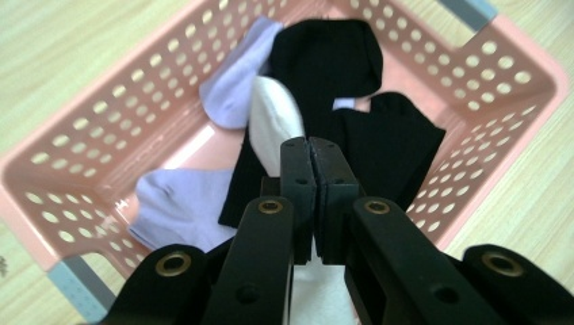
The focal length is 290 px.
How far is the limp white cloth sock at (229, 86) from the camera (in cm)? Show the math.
Actual size ≈ 8.9 cm
Edge pixels: (216, 123), (254, 21)
Apparent size = sqrt((254 - 216)^2 + (123 - 21)^2) = 109 px
Depth = focal length * actual size / apparent size = 290 * 8.9 / 109 = 23.7 cm
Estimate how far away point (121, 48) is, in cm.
26.4
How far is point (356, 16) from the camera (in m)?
0.266
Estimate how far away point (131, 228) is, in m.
0.214
